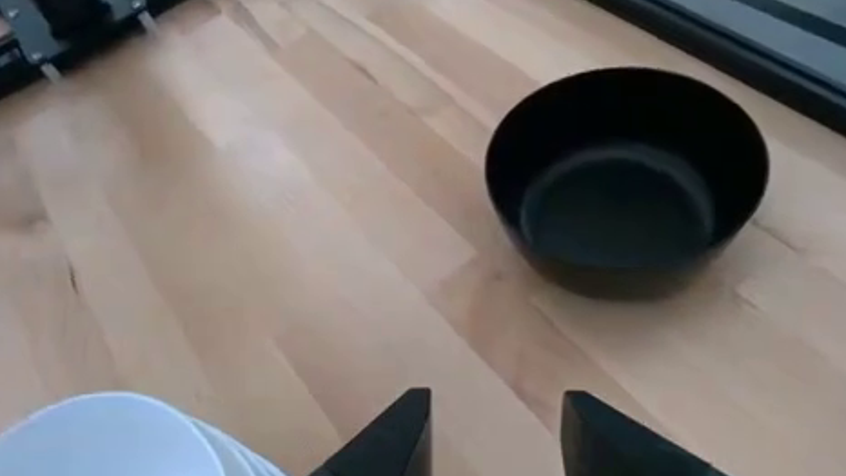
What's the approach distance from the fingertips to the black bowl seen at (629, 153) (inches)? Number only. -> 13.0
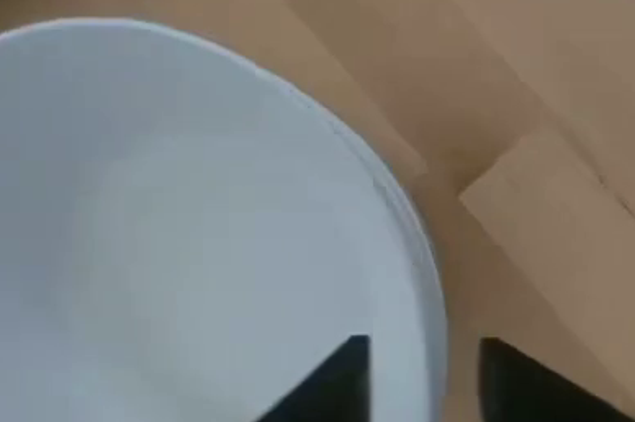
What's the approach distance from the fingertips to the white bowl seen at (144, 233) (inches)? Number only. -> 2.1
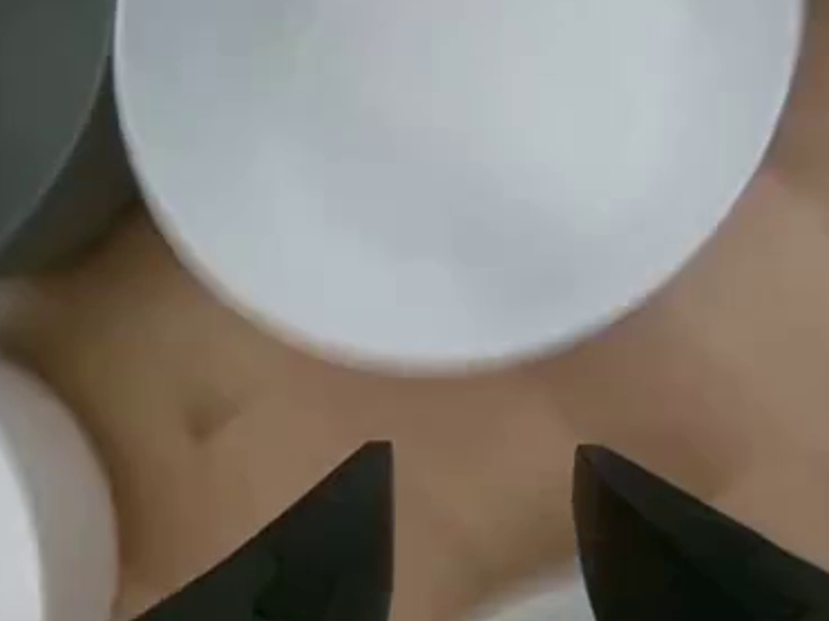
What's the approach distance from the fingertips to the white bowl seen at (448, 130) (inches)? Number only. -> 5.3
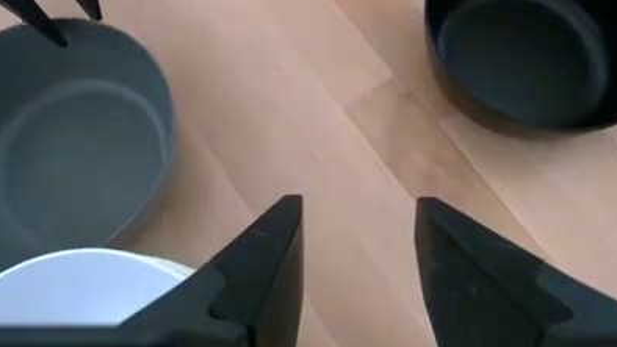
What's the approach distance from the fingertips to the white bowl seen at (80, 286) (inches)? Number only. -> 3.2
